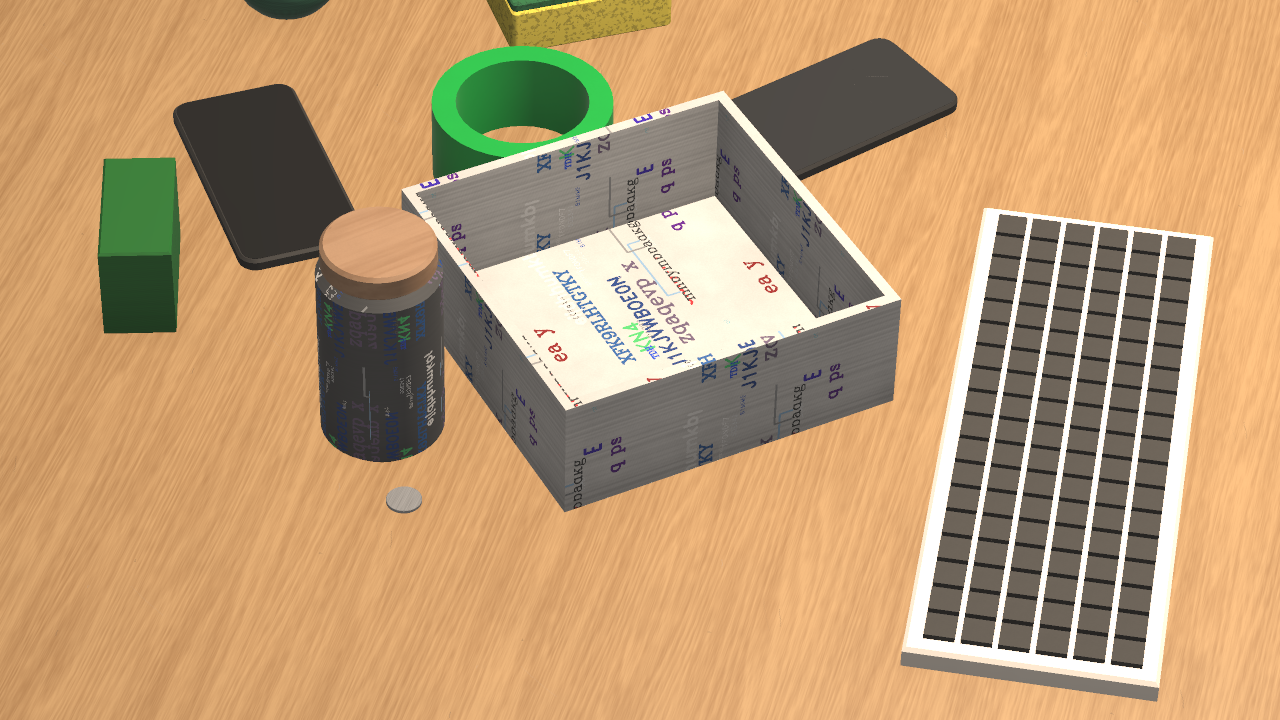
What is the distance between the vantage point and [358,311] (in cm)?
218.5

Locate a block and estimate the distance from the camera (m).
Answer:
(139, 245), 2.301 m

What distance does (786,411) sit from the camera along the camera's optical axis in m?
2.270

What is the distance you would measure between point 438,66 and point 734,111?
0.226 meters

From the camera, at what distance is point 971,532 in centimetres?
220.6

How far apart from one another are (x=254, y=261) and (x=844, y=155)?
1.142ft

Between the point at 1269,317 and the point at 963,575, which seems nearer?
the point at 963,575

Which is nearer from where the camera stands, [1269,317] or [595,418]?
[595,418]

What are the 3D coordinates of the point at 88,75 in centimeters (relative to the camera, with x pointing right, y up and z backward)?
(-32.4, 16.7, -250.5)

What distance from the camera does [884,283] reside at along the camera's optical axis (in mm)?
2268

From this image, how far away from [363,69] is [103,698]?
52.6 cm

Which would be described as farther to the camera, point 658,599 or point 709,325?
point 709,325

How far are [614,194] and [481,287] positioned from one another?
15.8 cm

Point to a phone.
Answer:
[263,173]

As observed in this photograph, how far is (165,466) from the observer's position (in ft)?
7.399

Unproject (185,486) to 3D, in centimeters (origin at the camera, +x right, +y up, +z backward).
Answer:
(-23.9, -6.7, -224.4)

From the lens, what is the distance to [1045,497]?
2.229 m

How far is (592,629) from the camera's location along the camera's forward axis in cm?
217.1

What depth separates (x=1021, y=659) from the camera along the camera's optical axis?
214.2 cm
